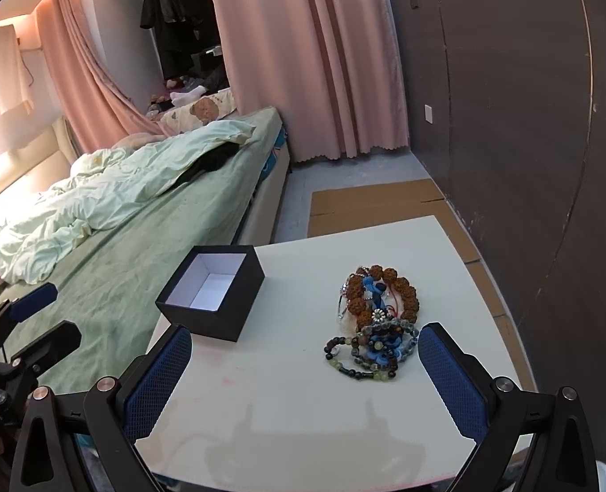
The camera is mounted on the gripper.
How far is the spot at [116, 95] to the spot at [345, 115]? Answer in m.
1.64 m
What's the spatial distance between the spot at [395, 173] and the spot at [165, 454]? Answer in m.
1.58 m
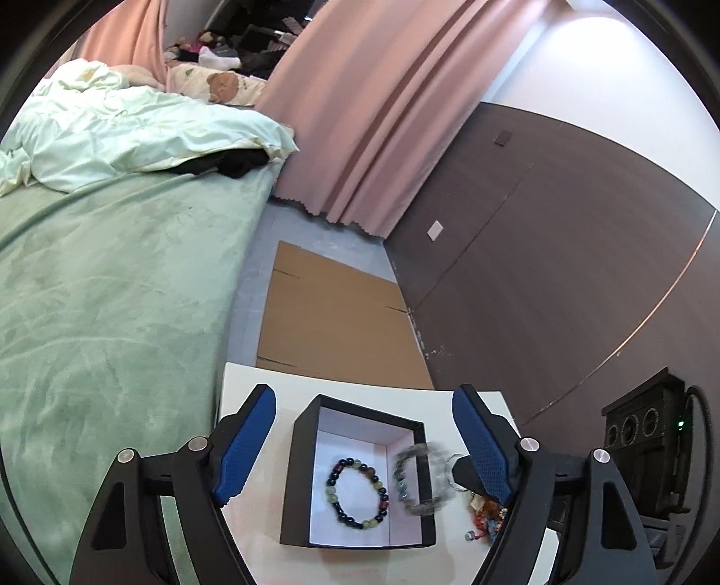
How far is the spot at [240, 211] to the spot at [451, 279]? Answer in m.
0.93 m
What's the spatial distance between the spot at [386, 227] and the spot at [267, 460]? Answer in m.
1.61 m
